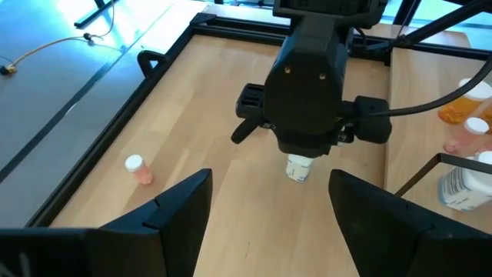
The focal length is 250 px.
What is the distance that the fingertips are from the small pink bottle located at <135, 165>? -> 332 mm.
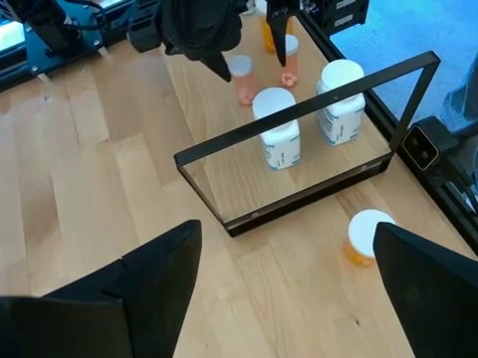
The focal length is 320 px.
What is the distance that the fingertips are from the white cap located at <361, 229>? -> 209 mm.
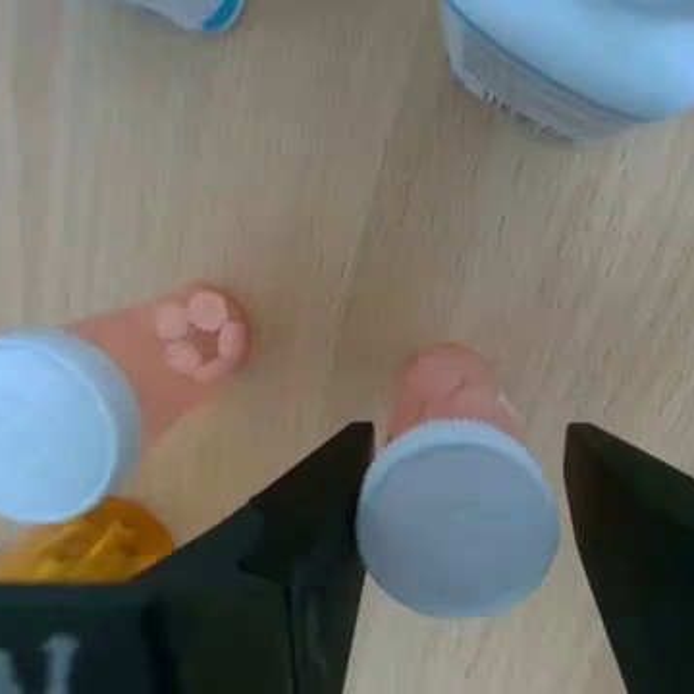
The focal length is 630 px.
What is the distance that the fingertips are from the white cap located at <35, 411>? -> 68 mm.
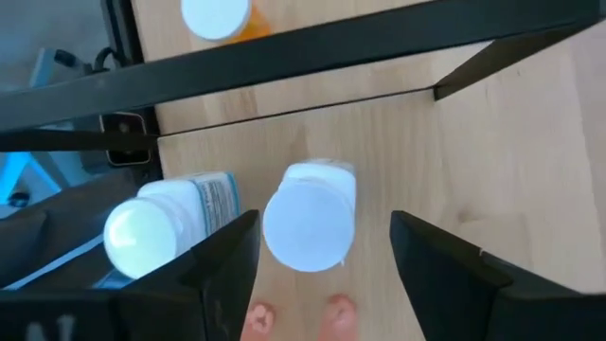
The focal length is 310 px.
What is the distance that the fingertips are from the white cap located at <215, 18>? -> 156 mm.
